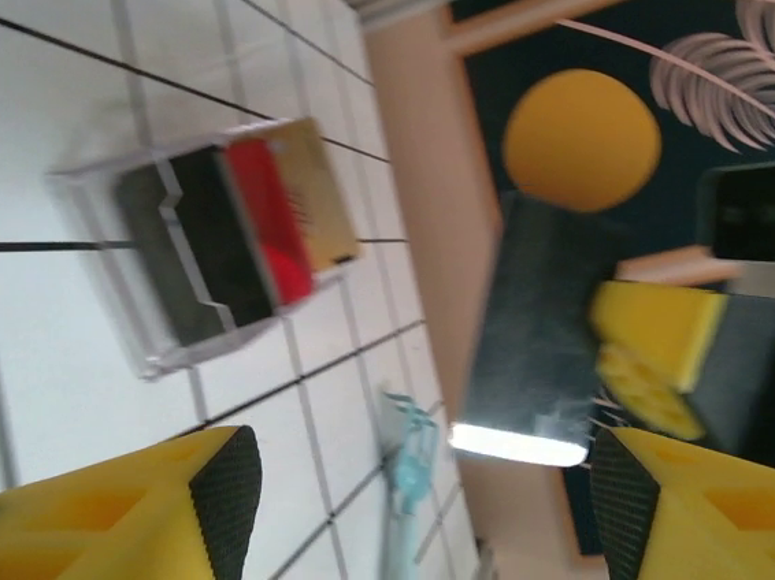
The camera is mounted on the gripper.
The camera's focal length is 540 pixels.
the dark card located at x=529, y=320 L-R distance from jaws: Right: 34mm
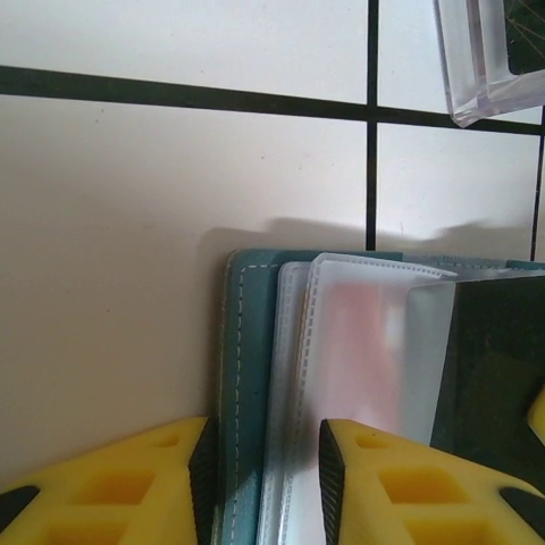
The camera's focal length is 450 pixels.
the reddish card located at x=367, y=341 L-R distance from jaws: Right: 23mm
